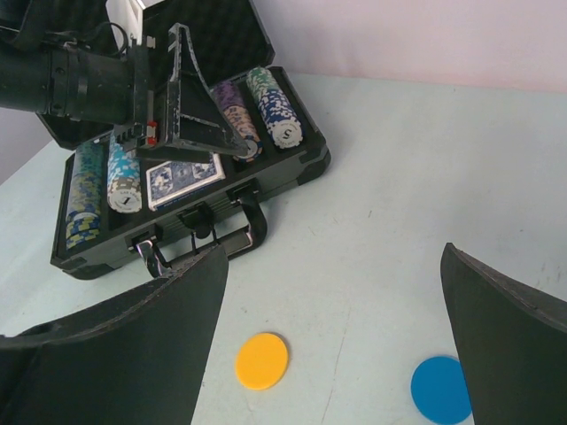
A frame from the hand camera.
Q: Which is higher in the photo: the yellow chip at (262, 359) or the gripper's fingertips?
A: The gripper's fingertips
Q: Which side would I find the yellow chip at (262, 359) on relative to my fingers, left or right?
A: Left
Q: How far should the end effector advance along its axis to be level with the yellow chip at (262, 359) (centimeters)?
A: 3.3 cm
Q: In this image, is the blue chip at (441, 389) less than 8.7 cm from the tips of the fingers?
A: No
